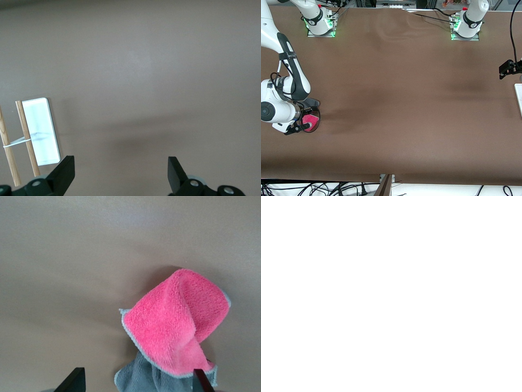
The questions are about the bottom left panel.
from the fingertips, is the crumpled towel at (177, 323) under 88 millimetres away Yes
